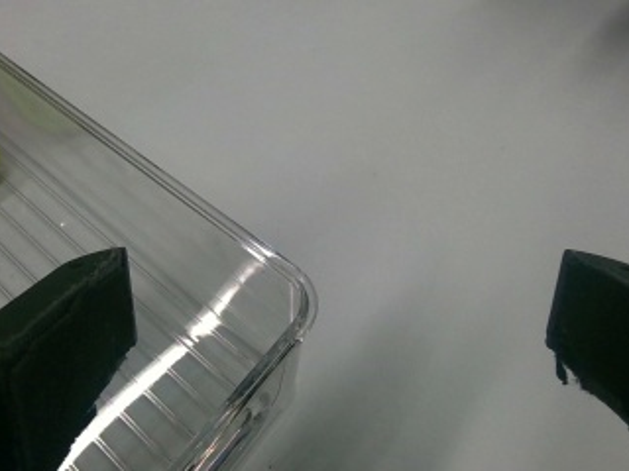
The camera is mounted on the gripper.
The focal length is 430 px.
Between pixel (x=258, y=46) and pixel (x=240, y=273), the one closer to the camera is pixel (x=240, y=273).
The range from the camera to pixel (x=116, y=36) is 10.2 inches.
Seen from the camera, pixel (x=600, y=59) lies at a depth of 10.9 inches.
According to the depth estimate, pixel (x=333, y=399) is 6.0 inches from the camera.
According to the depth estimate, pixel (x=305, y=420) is 5.8 inches from the camera.
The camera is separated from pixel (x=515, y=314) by 6.9 inches.
